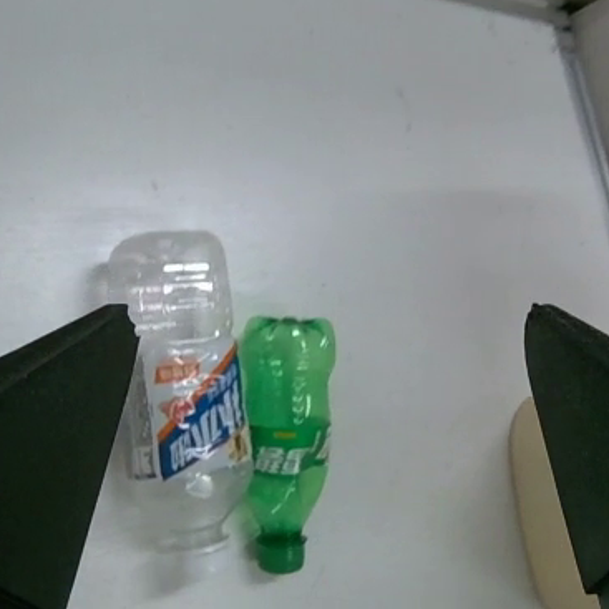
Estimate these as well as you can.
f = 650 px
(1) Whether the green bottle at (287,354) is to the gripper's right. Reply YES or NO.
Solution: NO.
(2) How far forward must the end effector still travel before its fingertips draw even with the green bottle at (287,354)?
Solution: 12.4 centimeters.
